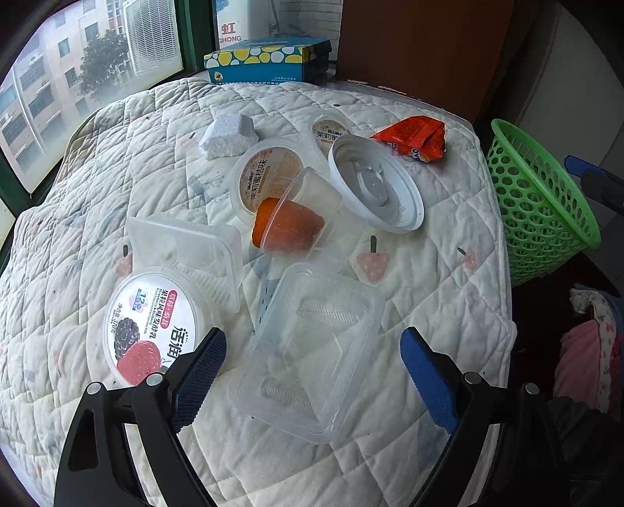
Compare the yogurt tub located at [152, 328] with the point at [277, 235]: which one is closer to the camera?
yogurt tub located at [152, 328]
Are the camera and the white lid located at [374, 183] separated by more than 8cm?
yes
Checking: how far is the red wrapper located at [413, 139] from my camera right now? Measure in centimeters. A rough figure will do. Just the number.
22
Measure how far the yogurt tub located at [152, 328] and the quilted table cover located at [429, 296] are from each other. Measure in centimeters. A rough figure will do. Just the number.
19
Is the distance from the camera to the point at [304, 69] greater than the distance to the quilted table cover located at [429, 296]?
yes
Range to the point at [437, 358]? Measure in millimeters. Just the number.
80
